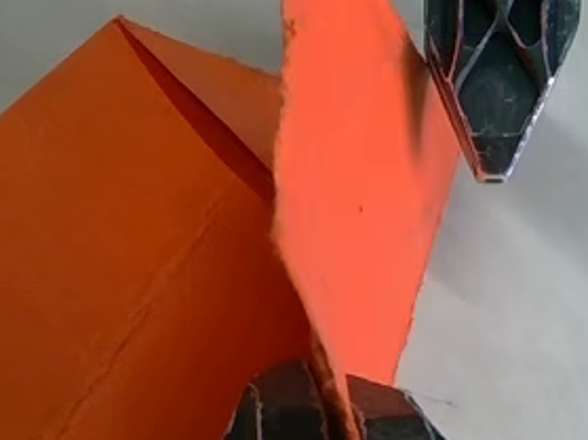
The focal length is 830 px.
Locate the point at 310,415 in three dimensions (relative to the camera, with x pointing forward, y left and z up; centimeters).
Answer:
(9.1, -0.2, -2.2)

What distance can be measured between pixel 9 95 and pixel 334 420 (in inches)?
2.92

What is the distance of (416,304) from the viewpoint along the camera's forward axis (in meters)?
0.150

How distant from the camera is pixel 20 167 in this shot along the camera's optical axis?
0.119 meters

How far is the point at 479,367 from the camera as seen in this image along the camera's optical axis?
0.499 feet

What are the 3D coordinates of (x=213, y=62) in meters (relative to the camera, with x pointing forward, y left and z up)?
(0.155, 0.015, 0.029)

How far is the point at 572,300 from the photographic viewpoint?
196mm

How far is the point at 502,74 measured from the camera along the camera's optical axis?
0.139 m

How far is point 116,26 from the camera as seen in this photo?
15.0cm

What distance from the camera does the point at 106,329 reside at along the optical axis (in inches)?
4.26

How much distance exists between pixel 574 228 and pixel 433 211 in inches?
2.89

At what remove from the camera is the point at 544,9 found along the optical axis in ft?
0.442

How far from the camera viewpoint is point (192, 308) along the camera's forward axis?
0.115 meters

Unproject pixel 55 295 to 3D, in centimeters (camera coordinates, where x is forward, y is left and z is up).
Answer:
(10.9, 3.2, -1.0)
